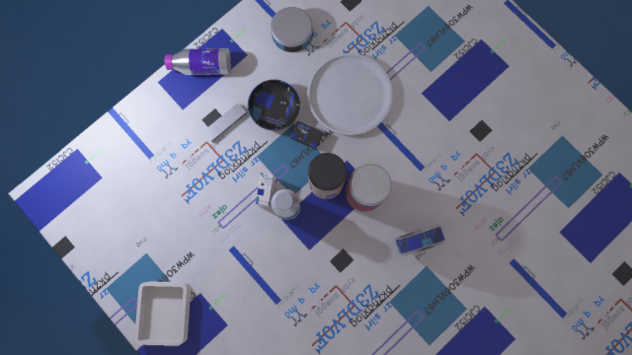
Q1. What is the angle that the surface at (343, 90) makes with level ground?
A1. 0°

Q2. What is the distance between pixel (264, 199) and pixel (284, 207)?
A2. 0.08 m

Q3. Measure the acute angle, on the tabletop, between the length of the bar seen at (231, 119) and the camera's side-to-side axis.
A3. 41°

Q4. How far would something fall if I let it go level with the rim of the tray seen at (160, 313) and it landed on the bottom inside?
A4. 0.02 m

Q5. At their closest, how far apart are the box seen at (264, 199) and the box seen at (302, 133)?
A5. 0.08 m

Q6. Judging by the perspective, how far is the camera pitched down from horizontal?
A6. 81°

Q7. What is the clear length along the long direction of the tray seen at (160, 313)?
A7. 0.10 m

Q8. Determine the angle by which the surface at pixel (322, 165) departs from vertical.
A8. 90°

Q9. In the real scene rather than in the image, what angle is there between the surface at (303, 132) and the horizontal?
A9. 0°

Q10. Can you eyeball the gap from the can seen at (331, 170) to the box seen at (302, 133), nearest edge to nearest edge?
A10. 0.03 m

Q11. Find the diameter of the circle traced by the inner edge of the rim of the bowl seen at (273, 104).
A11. 0.10 m

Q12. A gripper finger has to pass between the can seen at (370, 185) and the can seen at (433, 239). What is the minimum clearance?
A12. 0.06 m

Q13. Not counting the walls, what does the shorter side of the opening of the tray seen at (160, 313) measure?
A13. 0.07 m

